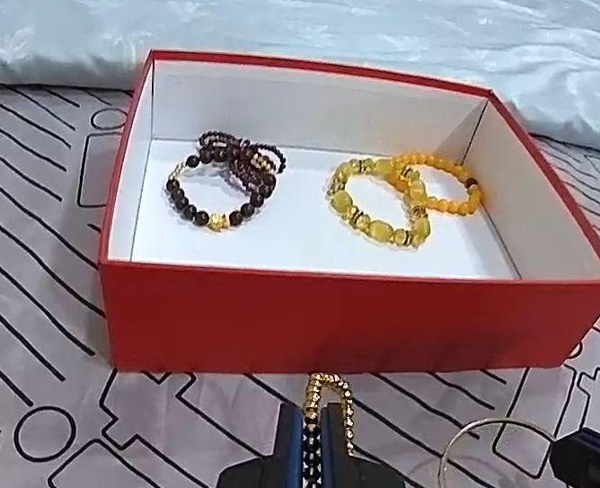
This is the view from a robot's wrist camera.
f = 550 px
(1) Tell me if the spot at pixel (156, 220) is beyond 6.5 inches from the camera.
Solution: yes
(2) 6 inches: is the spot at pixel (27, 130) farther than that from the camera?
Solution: yes
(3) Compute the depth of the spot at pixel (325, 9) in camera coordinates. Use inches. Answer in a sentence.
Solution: The scene depth at the spot at pixel (325, 9) is 19.3 inches.
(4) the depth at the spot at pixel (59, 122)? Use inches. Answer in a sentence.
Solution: The depth of the spot at pixel (59, 122) is 13.6 inches.
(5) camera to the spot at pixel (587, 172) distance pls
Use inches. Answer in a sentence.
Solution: Looking through the camera, the spot at pixel (587, 172) is about 17.1 inches away.
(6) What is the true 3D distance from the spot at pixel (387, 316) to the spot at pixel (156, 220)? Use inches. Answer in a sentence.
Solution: The distance separating the spot at pixel (387, 316) and the spot at pixel (156, 220) is roughly 5.7 inches.
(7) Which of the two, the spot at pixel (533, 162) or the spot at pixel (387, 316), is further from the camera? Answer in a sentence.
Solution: Depth comparison of the spot at pixel (533, 162) and the spot at pixel (387, 316): the farther is the spot at pixel (533, 162).
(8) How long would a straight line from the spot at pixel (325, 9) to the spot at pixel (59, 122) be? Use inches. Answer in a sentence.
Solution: distance from the spot at pixel (325, 9) to the spot at pixel (59, 122) is roughly 10.8 inches
